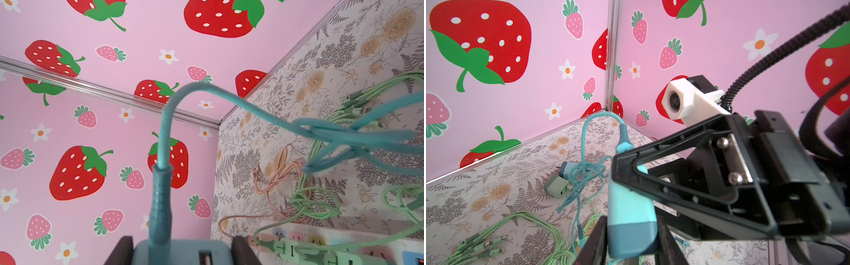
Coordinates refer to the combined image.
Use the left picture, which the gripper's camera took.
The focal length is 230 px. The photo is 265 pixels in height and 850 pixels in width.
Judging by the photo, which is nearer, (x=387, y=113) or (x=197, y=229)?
(x=387, y=113)

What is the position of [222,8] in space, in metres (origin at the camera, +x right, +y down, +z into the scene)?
(0.022, -0.271, 0.521)

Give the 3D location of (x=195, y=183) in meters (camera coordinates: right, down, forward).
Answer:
(-0.069, 0.186, 0.888)

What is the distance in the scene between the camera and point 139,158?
835 millimetres

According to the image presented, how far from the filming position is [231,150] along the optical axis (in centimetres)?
77.6

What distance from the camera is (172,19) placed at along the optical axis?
0.56 meters

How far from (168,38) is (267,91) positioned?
30.8 cm

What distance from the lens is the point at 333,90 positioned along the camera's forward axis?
42.6 cm

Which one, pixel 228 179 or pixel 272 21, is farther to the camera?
pixel 228 179

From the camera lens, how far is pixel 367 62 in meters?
0.38

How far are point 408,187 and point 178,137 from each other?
2.400 ft

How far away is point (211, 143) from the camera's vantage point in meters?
0.97

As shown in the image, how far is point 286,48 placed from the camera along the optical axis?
1.990 feet

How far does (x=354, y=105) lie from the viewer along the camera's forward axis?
1.241 feet

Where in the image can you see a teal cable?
(354, 131)

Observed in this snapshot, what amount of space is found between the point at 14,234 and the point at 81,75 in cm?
52.6

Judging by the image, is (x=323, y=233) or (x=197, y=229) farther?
(x=197, y=229)

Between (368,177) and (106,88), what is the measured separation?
0.84 meters
